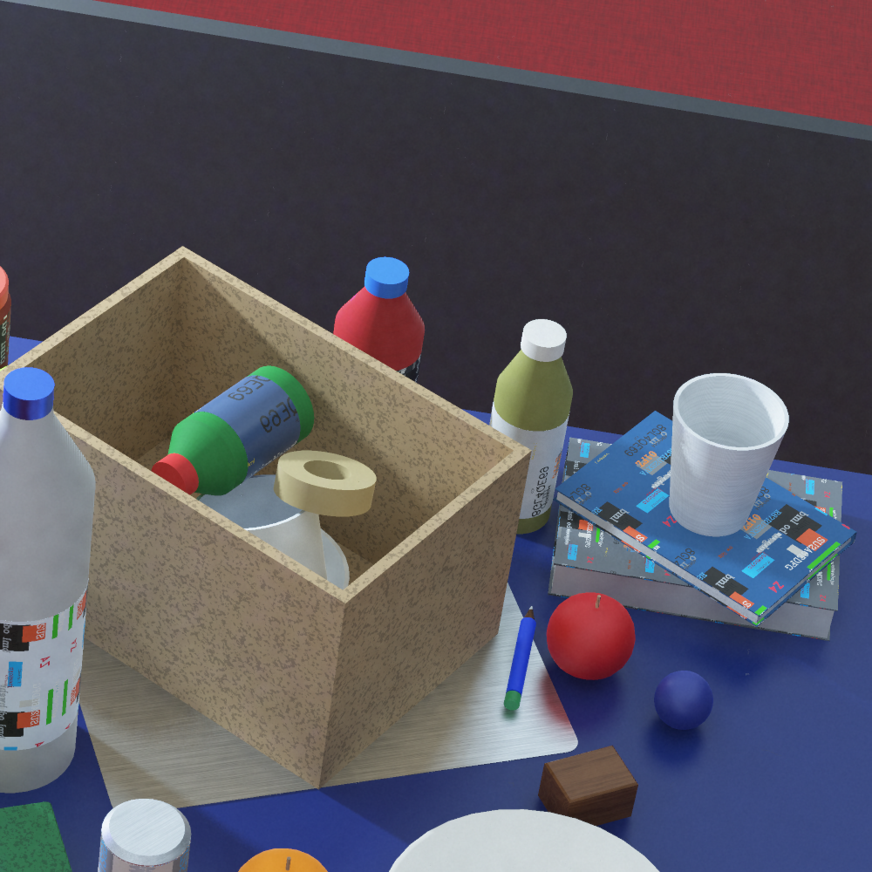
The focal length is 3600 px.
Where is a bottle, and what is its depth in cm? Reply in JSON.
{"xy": [237, 433], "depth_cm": 237.1}
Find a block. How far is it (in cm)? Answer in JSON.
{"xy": [589, 786], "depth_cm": 233.6}
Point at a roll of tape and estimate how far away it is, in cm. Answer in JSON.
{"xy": [324, 483], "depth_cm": 234.7}
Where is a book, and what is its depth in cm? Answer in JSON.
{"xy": [707, 564], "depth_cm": 249.8}
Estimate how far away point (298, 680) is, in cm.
230.7
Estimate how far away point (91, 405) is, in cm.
247.1
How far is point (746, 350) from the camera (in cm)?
293.2
